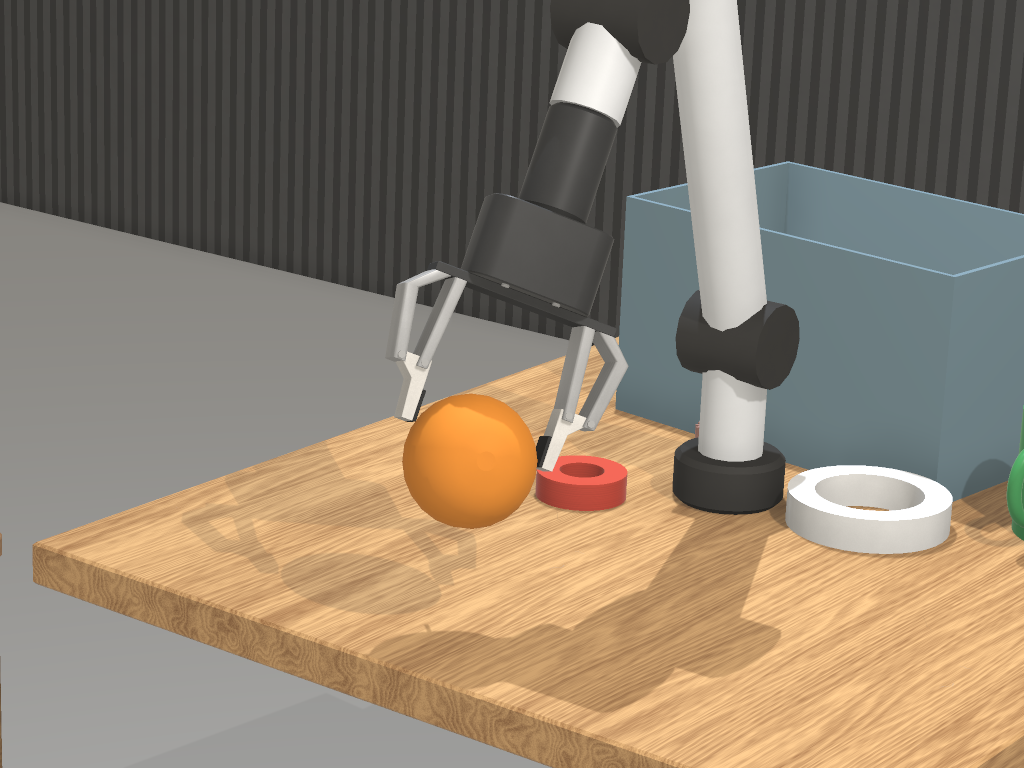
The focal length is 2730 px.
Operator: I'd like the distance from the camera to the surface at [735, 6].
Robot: 1.77 metres.
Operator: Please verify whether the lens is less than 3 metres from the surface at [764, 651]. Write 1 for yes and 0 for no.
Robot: 1
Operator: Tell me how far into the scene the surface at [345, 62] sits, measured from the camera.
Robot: 5.46 metres.
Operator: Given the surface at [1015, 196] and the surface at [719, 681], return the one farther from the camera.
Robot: The surface at [1015, 196].
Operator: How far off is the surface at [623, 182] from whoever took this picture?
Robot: 5.12 metres.
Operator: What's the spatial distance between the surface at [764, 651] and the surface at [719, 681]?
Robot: 0.06 metres.
